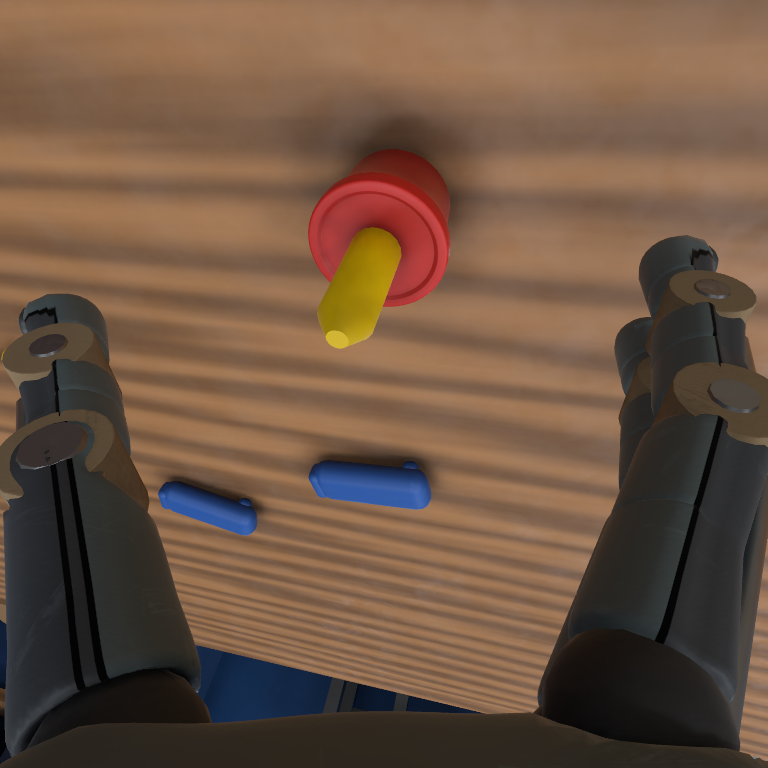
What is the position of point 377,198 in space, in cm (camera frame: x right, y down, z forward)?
(-0.3, -8.7, 25.2)

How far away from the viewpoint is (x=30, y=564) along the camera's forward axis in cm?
6.4

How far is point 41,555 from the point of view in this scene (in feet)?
0.211

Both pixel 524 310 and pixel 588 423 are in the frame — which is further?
pixel 588 423

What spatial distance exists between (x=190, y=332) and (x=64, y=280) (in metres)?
0.102

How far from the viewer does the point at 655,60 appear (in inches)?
9.06

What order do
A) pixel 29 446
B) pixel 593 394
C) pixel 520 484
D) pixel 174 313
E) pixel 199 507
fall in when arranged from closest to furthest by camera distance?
pixel 29 446, pixel 593 394, pixel 174 313, pixel 520 484, pixel 199 507

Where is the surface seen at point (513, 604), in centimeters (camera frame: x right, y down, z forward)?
(15.5, 26.4, 64.5)

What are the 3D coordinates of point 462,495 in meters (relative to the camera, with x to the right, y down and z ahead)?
(0.073, 0.104, 0.503)

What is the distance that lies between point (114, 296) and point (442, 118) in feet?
0.943

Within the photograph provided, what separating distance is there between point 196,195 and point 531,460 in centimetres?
31.6

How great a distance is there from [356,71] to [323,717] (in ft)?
0.918

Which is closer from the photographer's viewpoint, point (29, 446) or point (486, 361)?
point (29, 446)

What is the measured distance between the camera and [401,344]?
38.3cm

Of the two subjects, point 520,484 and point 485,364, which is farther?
point 520,484

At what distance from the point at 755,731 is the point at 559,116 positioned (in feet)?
2.985

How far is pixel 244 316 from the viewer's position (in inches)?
15.72

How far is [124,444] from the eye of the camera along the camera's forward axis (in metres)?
0.089

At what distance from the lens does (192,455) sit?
56.6cm

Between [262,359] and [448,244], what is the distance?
0.216 m

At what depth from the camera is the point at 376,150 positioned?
0.939 ft

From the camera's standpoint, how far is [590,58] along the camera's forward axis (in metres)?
0.235

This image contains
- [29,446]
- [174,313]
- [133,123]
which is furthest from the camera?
[174,313]
